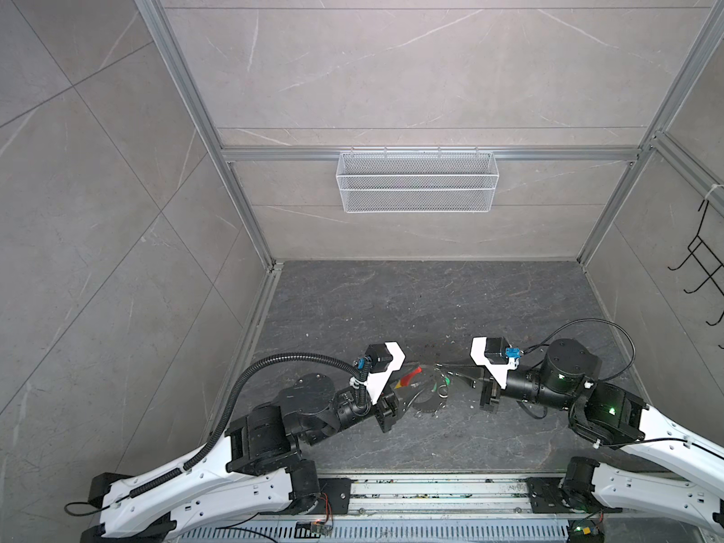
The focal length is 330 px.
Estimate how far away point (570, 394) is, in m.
0.487
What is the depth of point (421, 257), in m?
1.265
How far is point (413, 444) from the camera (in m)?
0.827
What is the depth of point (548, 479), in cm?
76.8
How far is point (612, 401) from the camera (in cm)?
47.2
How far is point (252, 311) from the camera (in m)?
1.151
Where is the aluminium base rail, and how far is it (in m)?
(371, 494), 0.765 m
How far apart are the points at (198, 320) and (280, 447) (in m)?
0.583
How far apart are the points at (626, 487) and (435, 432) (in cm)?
41.3
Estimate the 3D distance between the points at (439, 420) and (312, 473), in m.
0.337
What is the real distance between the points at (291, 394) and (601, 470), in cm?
60.7
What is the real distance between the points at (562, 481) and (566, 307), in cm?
54.3
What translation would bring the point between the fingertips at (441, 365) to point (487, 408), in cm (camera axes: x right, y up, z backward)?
7.0, -6.0, 3.6
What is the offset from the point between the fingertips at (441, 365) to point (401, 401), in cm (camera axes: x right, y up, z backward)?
-6.6, -3.4, 7.6
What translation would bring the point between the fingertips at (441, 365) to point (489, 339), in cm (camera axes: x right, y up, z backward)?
6.0, 6.0, 9.6
